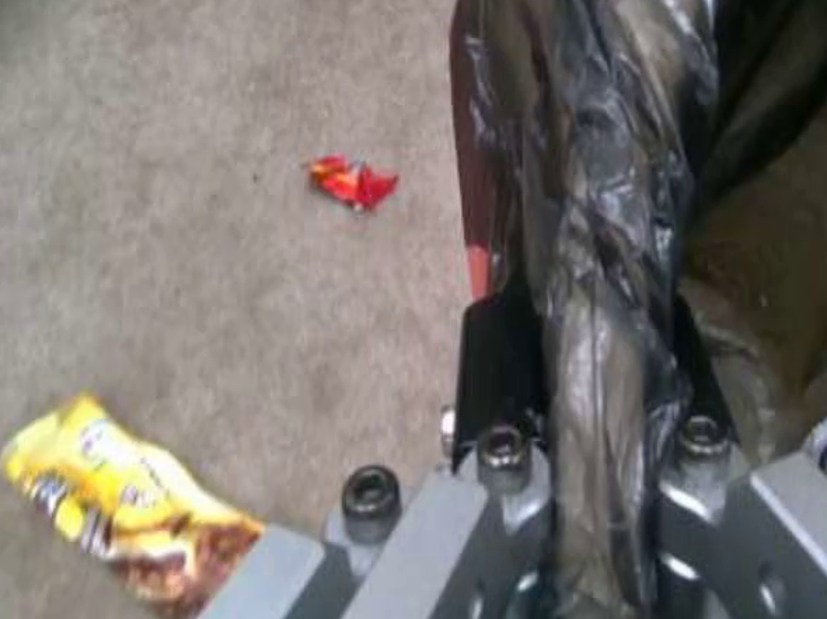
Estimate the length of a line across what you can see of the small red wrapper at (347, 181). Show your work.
True size ~ 6.5 cm
Edge pixels: (308, 167), (385, 196)
Size in pixels = sqrt((385 - 308)**2 + (196 - 167)**2) = 82 px
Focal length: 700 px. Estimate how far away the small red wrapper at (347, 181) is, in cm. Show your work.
Depth = focal length * true size / size in pixels = 700 * 6.5 / 82 = 55.5 cm
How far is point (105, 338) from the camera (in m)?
0.46
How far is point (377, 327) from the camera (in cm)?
52.0
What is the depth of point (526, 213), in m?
0.13
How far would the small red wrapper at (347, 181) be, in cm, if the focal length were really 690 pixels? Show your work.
Depth = focal length * true size / size in pixels = 690 * 6.5 / 82 = 54.7 cm
